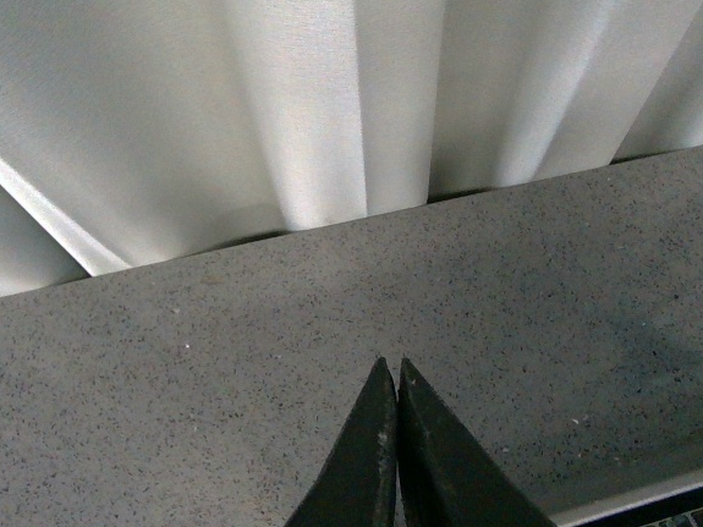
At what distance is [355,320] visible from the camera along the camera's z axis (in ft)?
1.16

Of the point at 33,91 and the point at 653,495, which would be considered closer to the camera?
the point at 33,91

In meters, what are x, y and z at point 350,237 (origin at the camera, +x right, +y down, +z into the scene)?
(-0.001, -0.020, 0.393)

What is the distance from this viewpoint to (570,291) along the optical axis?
0.36 meters

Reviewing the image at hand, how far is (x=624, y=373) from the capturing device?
0.32 meters

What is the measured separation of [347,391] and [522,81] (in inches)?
9.47

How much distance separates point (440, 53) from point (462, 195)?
0.17m

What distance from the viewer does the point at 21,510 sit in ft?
0.96

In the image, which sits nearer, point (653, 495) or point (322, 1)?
point (322, 1)

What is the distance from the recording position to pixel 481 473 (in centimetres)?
6.8

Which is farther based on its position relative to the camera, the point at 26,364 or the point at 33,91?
the point at 26,364

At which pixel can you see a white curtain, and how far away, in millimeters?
[318, 95], 268 millimeters

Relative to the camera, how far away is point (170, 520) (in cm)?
28.6

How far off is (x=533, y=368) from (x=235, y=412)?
0.660 ft

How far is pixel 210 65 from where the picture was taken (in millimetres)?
287

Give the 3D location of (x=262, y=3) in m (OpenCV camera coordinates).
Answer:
(-0.041, -0.121, 0.226)

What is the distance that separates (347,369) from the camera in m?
0.33

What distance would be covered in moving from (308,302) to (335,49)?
0.605 feet
